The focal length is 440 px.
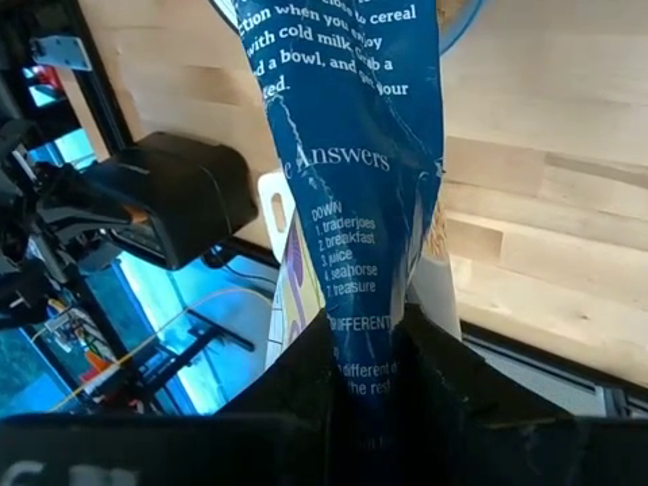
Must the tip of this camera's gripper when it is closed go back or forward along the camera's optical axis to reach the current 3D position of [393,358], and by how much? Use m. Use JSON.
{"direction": "back", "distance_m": 0.026}

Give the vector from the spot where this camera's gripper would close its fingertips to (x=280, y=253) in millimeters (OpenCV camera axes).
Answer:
(-68, -7, 473)

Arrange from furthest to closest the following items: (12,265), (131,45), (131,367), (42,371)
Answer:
1. (42,371)
2. (131,367)
3. (131,45)
4. (12,265)

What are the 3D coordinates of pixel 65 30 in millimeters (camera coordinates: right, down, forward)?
(-416, -342, 697)

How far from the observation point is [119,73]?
2.366ft

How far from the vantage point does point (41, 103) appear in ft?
3.204

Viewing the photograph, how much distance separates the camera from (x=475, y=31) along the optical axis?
0.367 metres

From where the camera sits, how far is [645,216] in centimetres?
36.7

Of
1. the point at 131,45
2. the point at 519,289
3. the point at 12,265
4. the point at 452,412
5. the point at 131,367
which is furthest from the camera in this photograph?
the point at 131,367

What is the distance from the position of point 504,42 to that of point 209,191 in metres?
0.411

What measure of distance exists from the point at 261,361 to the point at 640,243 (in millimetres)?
3072

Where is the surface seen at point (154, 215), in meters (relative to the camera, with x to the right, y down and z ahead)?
(-0.220, -0.036, 0.564)

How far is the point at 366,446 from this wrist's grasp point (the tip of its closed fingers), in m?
0.034

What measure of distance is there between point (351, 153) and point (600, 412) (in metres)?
0.537

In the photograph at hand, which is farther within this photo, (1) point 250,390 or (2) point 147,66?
(2) point 147,66

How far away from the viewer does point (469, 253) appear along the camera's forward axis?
498mm

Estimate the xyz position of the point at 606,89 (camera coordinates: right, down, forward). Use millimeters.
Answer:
(217, -118, 335)

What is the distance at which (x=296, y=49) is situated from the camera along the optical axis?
8.5cm

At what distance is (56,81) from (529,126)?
993 millimetres

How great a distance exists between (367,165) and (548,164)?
36.5cm

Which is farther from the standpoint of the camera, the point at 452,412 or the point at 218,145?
the point at 218,145

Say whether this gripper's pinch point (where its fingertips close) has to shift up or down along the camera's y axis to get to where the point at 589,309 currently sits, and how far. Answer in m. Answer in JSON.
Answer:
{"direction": "down", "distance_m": 0.049}

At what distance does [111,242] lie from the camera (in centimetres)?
69.9

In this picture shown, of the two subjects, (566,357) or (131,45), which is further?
(131,45)

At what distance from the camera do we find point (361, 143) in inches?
3.43

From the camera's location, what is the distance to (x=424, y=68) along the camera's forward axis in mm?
104
